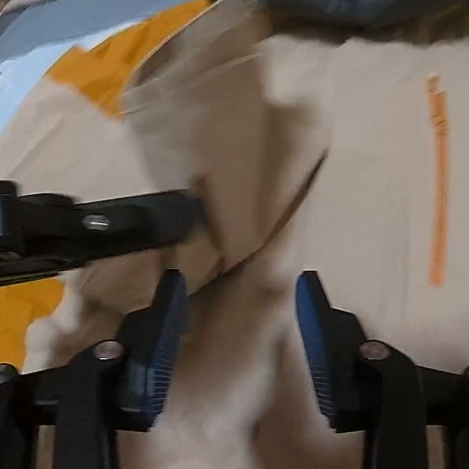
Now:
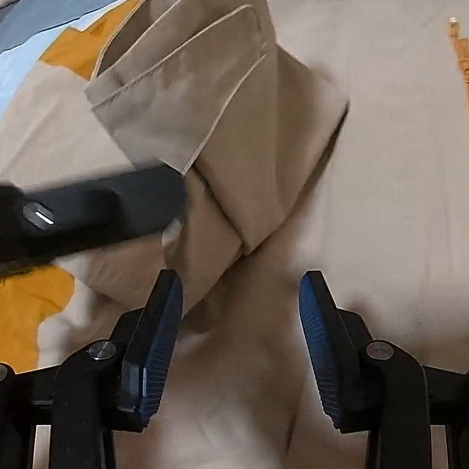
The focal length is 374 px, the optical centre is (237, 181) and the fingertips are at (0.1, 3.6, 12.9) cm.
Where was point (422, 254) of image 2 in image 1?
[383, 287]
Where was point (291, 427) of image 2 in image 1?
[259, 431]
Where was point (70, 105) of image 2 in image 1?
[73, 124]
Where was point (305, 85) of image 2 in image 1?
[290, 127]
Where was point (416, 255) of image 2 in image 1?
[377, 287]
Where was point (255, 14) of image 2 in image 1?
[261, 61]
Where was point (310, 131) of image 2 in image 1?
[291, 169]
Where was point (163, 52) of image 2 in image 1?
[184, 79]
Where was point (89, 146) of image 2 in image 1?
[89, 165]
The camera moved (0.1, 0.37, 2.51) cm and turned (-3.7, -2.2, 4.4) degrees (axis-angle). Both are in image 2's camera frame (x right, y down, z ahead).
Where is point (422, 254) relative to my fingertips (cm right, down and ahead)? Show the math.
Match in image 1: (383, 287)
Lens distortion: too large to triangulate
Depth ≈ 15.7 cm
Right of the camera ≈ 8.7 cm
Down from the camera ≈ 3.4 cm
From the fingertips = (right, down, depth) − fingertips = (8.7, 3.4, 15.7) − (0.1, 3.6, 12.9) = (8.6, -0.2, 2.8) cm
Between the fingers? no
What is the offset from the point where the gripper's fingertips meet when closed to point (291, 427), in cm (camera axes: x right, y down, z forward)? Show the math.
Match in image 1: (259, 431)
Lens distortion: too large to triangulate
Depth ≈ 14.5 cm
Right of the camera ≈ 2.5 cm
Down from the camera ≈ 11.5 cm
From the fingertips = (right, down, depth) − fingertips = (2.5, 11.5, 14.5) − (0.1, 3.6, 12.9) = (2.4, 7.9, 1.6) cm
Between the fingers? no
